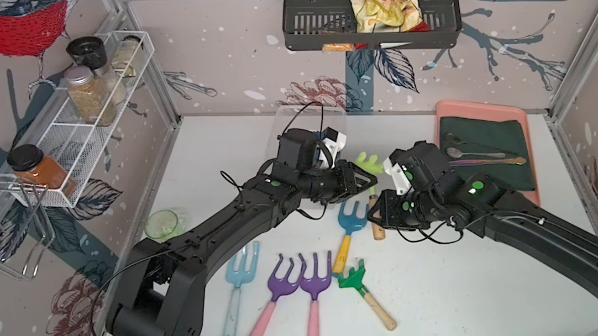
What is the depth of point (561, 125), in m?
1.26
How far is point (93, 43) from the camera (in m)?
0.76
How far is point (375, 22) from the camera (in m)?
0.89
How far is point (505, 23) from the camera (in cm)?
107.9
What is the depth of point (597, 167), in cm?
108.5
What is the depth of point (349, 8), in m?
0.90
